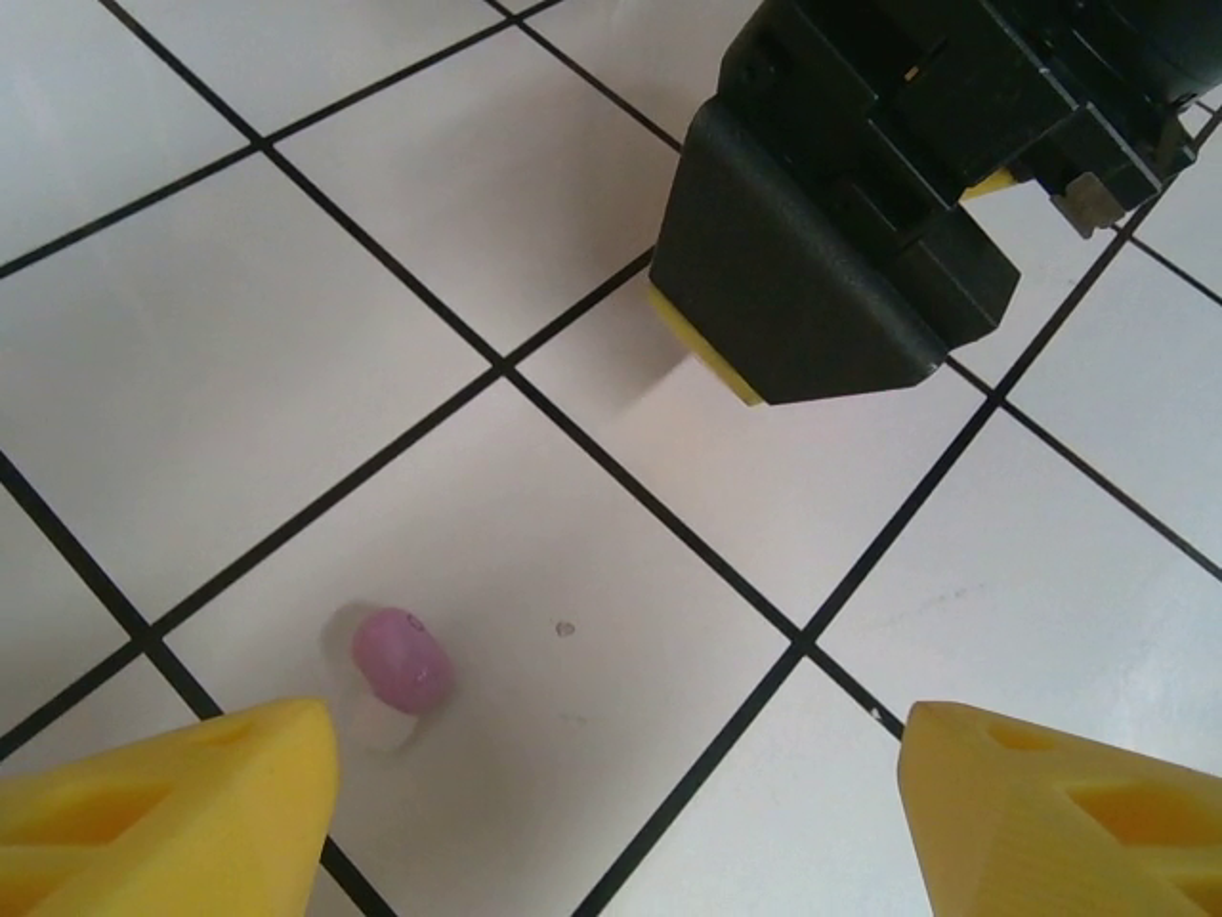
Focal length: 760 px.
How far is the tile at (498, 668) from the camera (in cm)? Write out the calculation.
Real span ≈ 9.5 cm
Opposite edges: (352, 496), (635, 829)
Span in pixels = √((635 - 352)² + (829 - 496)²) = 437 px
Depth = focal length × real span / span in pixels = 760 × 9.5 / 437 = 16.5 cm
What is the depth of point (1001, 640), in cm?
18.4
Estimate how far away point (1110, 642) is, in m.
0.188
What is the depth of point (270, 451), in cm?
17.4
